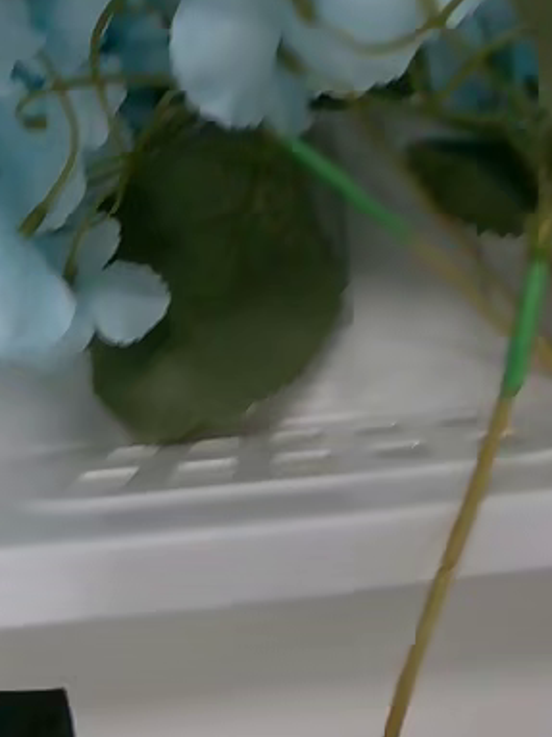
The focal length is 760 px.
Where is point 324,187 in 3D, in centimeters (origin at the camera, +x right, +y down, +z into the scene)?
(1.6, -6.2, 25.4)

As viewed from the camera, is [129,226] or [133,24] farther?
[129,226]

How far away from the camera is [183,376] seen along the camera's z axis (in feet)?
0.770

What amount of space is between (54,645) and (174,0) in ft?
0.680

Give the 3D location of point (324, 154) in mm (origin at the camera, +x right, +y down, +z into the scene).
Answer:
(17, -74, 256)

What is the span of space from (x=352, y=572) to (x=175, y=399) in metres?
0.105

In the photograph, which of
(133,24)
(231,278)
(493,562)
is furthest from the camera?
(231,278)

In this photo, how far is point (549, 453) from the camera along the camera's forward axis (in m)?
0.177

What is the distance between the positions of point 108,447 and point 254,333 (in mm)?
61

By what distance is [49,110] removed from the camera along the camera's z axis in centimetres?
18.9

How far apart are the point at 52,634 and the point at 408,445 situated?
0.142 metres

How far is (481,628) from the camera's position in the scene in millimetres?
262

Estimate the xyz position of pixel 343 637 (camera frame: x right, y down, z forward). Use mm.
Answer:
(23, 93, 262)

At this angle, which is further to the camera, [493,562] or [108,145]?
[108,145]

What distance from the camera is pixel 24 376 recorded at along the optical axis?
0.255 m

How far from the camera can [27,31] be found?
18.0 cm

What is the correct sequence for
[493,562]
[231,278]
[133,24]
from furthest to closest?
[231,278], [133,24], [493,562]

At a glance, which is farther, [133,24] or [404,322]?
[404,322]

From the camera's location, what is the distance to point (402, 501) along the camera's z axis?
0.151m

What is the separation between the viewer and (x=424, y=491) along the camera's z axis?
0.510ft

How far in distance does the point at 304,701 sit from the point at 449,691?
0.050m

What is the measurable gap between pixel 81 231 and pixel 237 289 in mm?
53

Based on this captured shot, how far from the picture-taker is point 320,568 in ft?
0.474
